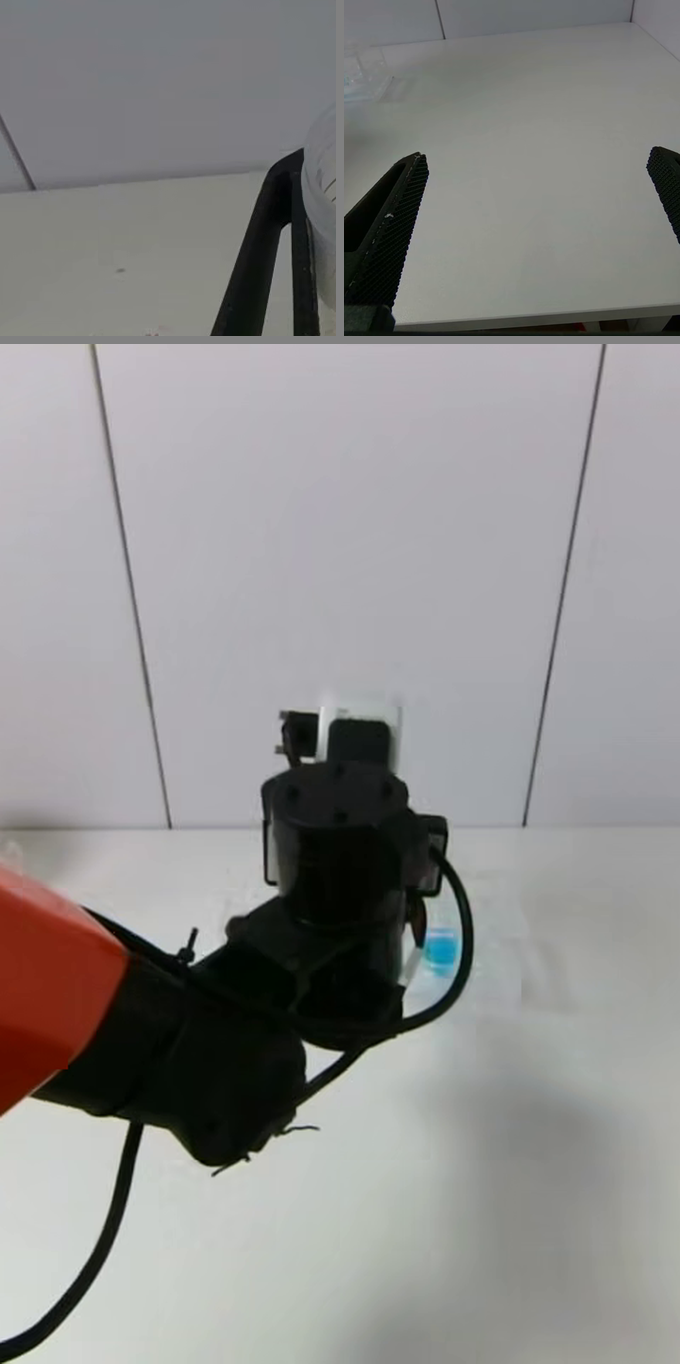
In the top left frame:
The range from the camera to the point at x=247, y=185 is 16 inches.
The point at x=148, y=292 lies at roughly 14 inches from the camera.
Measured point to point, the point at x=326, y=98 and the point at x=148, y=292 are 6 inches apart.
The point at x=326, y=98 has a depth from the camera of 15 inches.
